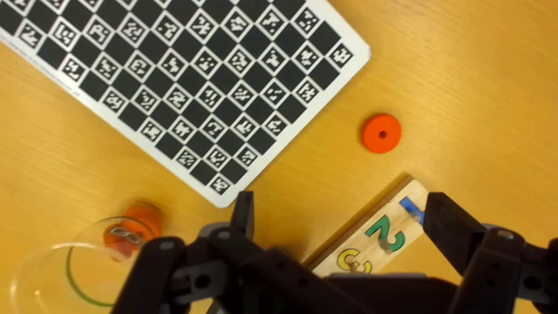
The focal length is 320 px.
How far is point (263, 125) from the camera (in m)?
0.29
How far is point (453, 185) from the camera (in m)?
0.33
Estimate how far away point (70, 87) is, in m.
0.28
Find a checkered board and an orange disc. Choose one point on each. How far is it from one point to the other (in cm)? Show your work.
Checkered board: pixel (208, 75), depth ≈ 27.3 cm
Orange disc: pixel (382, 127), depth ≈ 29.5 cm
Offset across the image ≈ 16.2 cm
Depth offset = 29.5 - 27.3 = 2.2 cm
Distance = sqrt(offset across the image^2 + depth offset^2) = sqrt(16.2^2 + 2.2^2) = 16.3 cm
